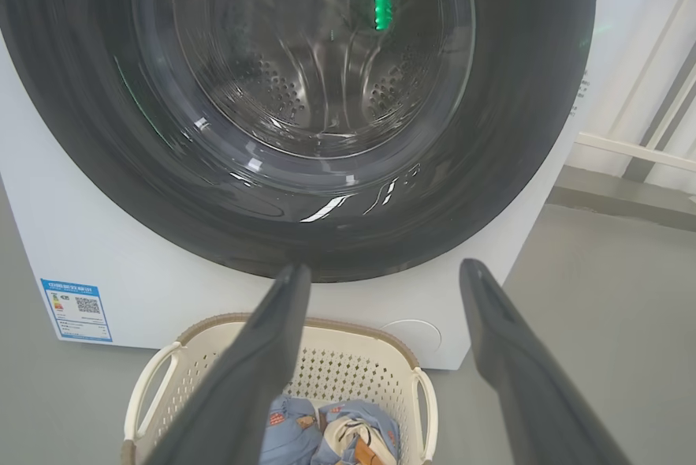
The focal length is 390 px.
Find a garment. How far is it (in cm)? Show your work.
Location: (355, 461)
Edges: (318, 448), (398, 448)
Size in pixels = 398 − 318 = 80 px
Physical size ≈ 9.0 cm
Depth = focal length × physical size ÷ size in pixels = 390 × 9.0 ÷ 80 = 43.9 cm
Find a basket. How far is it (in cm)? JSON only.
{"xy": [355, 364], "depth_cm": 53.4}
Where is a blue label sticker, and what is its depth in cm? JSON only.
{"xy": [75, 299], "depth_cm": 47.5}
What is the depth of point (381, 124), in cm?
43.2
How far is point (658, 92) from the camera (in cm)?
138.2
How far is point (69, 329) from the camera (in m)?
0.50
